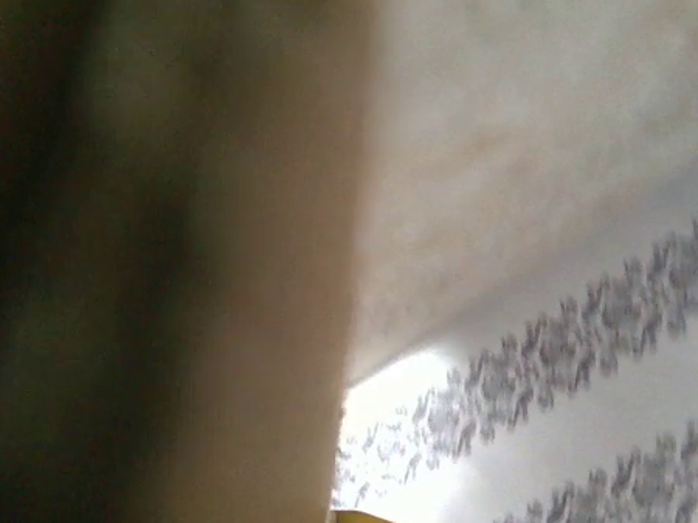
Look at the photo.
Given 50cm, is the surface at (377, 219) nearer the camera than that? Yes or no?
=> Yes
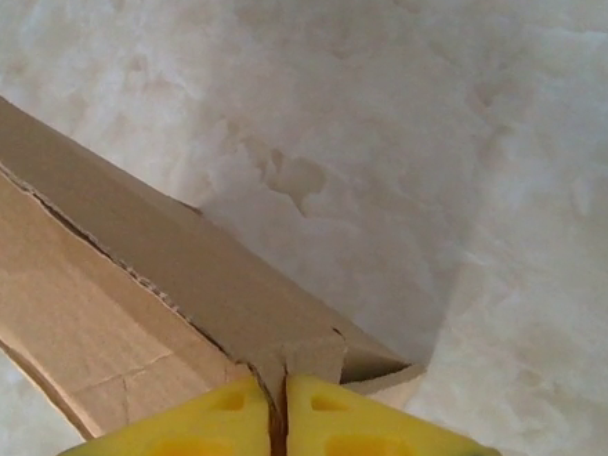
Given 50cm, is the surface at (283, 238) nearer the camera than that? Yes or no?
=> Yes
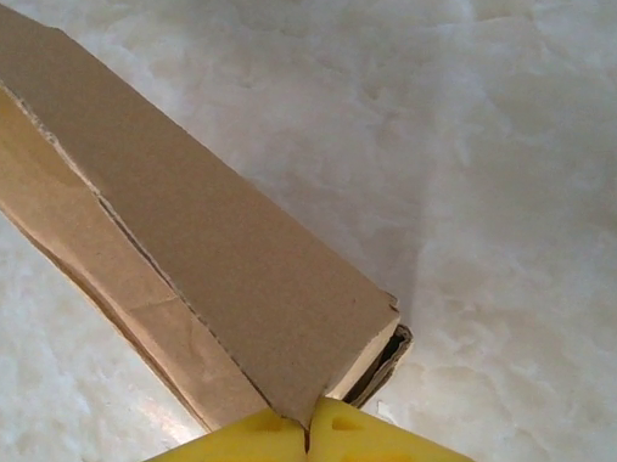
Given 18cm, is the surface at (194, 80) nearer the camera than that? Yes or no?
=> No
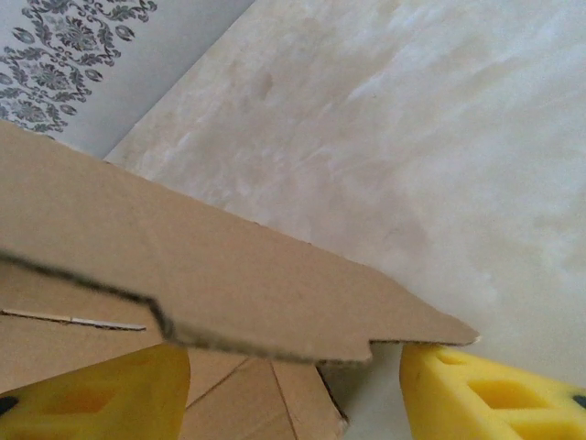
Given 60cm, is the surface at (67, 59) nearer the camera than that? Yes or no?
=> Yes
